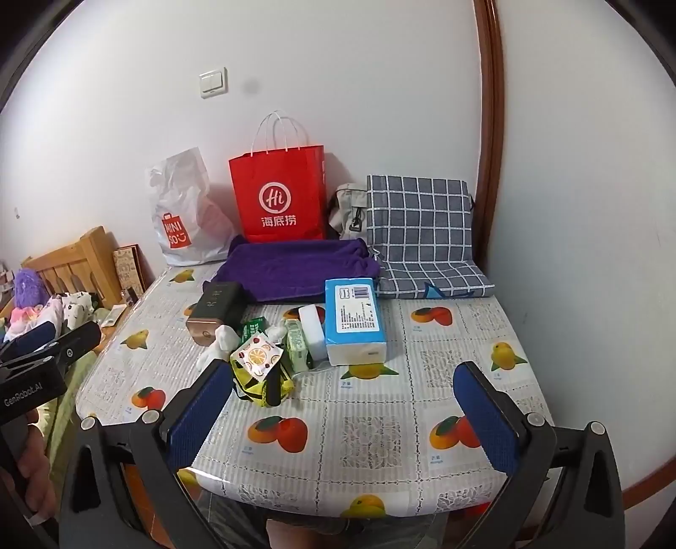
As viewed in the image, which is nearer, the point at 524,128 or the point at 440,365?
the point at 440,365

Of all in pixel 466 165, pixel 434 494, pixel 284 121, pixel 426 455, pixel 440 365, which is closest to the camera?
pixel 434 494

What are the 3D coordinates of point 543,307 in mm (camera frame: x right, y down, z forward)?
(474, 48, 483)

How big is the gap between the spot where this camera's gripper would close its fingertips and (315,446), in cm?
23.8

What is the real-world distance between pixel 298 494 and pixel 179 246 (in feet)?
2.12

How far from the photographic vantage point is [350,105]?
586 millimetres

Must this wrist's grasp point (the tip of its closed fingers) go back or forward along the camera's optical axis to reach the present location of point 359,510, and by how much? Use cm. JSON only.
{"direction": "forward", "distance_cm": 9.0}

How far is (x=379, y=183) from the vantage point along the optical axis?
1.880 ft

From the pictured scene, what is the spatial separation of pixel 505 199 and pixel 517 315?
0.33 meters

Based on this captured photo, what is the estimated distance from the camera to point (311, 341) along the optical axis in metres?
0.38

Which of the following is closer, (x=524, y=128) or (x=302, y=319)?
(x=302, y=319)

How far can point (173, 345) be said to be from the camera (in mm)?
429

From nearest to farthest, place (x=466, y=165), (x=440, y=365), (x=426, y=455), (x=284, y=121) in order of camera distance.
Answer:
(x=426, y=455) → (x=440, y=365) → (x=284, y=121) → (x=466, y=165)

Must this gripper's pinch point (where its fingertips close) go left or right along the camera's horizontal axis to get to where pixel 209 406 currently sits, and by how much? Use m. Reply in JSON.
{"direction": "left", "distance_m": 0.052}

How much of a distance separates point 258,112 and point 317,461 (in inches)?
31.71

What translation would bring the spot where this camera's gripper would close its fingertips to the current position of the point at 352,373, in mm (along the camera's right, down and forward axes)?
(13, 97, 258)

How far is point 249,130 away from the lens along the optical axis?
614 millimetres

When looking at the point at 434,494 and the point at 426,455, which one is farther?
the point at 426,455

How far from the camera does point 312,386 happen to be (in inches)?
14.48

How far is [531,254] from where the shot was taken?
525 mm

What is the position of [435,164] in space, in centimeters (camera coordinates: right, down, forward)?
(27.5, -36.6, 67.9)

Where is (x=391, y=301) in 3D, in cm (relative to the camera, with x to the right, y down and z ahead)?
(9.6, 2.8, 52.3)

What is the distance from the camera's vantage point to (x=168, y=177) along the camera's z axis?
48.5 centimetres

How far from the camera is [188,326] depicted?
404 millimetres

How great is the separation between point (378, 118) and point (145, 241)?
94.9cm

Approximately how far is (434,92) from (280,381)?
0.79 metres

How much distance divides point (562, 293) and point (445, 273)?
28.3 centimetres
